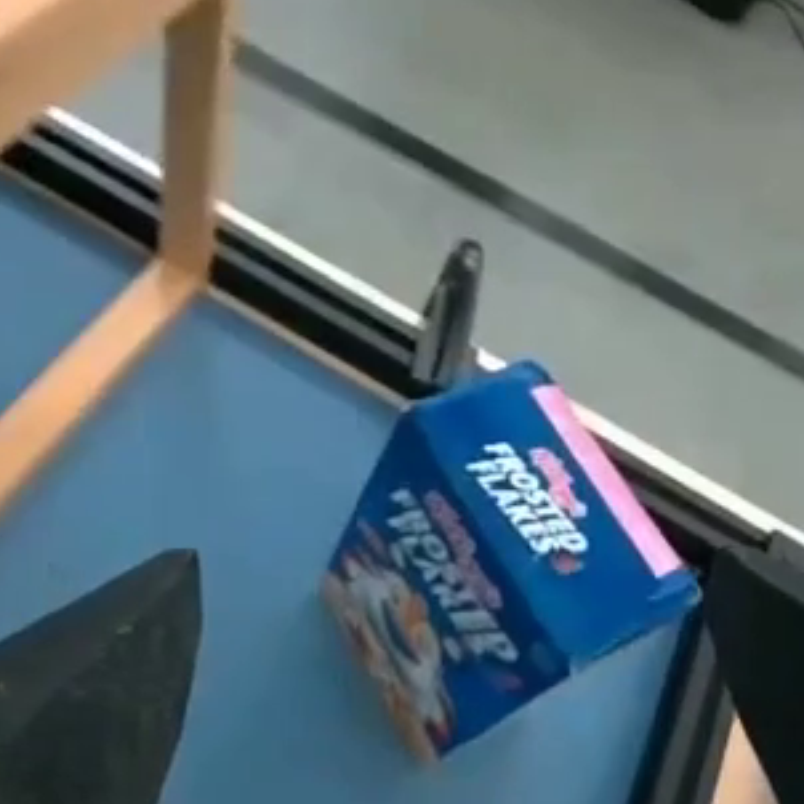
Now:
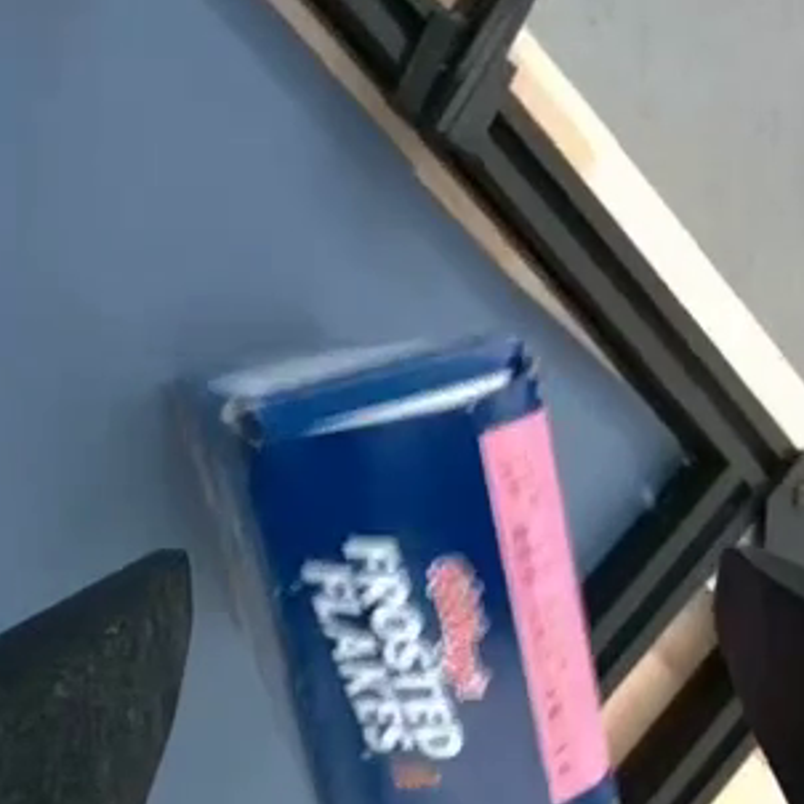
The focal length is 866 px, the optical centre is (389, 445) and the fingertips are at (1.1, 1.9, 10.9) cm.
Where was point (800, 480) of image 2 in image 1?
[778, 552]
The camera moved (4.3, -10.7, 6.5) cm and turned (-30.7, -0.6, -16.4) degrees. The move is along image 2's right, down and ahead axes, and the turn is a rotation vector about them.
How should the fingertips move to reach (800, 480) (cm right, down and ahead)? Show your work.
In image 1: (778, 552)
Lens distortion: small
With the camera's turn undone = (778, 552) rotated by (30.7, 0.6, 16.4) degrees = (828, 192)
Disparity in y = 192 − 480 = -288 px
Pixels from centre = 192 − 445 = -253 px
Depth = (focal length × move down − pixels from centre × move ahead) ÷ disparity = (866 × (-10.7) − (-253) × 6.5) ÷ (-288) = (-9266.2 − (-1644.5)) ÷ (-288) = -7621.7 ÷ (-288) = 26.5 cm
Right of the camera = (x − centre x) × depth ÷ focal length = (800 − 389) × 26.5 ÷ 866 = 12.6 cm
Down from the camera = (y − centre y) × depth ÷ focal length = (480 − 445) × 26.5 ÷ 866 = 1.1 cm
From the fingertips = (right, down, depth) − fingertips = (12.6, 1.1, 26.5) − (1.1, 1.9, 10.9) = (11.5, -0.8, 15.6) cm
Between the fingers? no
